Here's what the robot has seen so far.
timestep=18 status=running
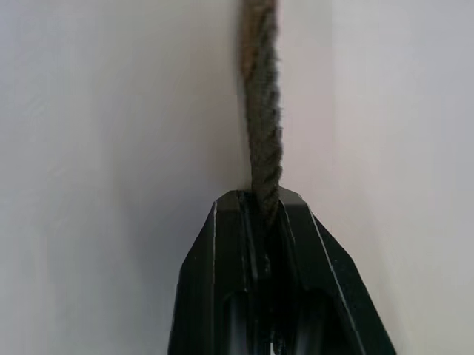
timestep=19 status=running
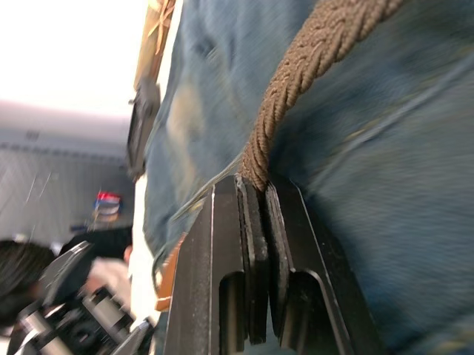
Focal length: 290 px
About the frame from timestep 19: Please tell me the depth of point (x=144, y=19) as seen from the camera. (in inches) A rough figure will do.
~22 inches
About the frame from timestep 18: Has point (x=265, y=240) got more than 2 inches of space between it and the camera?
yes
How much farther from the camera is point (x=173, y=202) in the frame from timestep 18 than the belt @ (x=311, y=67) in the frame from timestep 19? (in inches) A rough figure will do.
1 inch
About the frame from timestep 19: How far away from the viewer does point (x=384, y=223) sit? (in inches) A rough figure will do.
~3 inches
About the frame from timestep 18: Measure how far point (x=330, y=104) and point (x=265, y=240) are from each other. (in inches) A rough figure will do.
~2 inches
